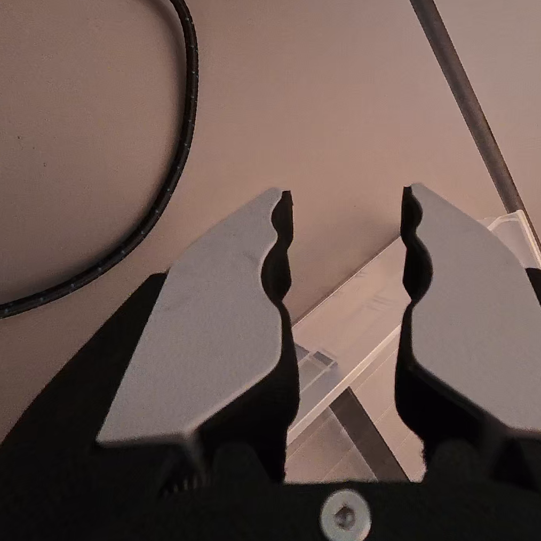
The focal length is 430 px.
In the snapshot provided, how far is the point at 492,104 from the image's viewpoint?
1.132 ft

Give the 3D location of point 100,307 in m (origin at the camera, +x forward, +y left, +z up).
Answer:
(0.261, 0.088, -0.017)

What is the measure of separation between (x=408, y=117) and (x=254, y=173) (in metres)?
0.137

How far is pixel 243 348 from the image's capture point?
0.080 meters

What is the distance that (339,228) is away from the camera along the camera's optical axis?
1.008 ft

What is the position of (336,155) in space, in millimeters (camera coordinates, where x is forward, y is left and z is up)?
(298, -49, 84)

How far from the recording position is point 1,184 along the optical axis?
0.236 m

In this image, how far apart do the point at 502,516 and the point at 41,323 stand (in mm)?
247

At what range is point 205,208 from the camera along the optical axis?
0.272 m

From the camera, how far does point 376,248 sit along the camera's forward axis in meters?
0.323

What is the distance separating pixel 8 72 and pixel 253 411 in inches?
9.12

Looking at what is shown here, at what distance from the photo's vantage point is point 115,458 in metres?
0.069

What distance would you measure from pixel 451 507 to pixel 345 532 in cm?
1.3

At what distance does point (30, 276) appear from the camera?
24.7 centimetres

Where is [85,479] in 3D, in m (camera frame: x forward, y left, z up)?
(0.067, 0.023, -0.027)

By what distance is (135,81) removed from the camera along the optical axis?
0.247m
